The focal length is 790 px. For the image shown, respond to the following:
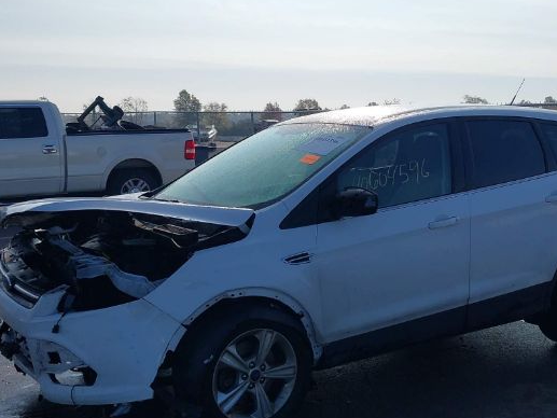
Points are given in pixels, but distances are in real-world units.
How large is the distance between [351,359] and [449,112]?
6.05ft

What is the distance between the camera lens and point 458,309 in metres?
5.15

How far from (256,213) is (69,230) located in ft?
4.16

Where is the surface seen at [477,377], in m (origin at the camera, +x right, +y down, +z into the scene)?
(1.41, 1.19, 5.48)

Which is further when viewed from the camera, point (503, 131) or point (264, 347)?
point (503, 131)

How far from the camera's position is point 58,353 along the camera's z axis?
4082 millimetres

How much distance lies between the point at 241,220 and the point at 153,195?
1480 millimetres

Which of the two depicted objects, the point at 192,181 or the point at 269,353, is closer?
the point at 269,353

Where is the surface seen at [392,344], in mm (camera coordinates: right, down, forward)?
(721, 853, 4909)

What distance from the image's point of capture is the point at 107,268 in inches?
166

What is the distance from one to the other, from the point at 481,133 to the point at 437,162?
0.48 metres

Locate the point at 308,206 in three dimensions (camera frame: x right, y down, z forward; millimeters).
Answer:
(178, -15, 4630)

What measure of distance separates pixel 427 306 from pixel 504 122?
1.55 meters

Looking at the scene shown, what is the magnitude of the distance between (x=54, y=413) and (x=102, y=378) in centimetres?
112

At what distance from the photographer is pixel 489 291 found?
5.28 metres

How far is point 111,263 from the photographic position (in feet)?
14.2

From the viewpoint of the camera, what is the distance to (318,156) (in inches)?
197

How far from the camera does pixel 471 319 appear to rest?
522cm

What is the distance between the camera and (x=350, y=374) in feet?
18.4

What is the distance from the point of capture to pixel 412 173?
16.8 ft
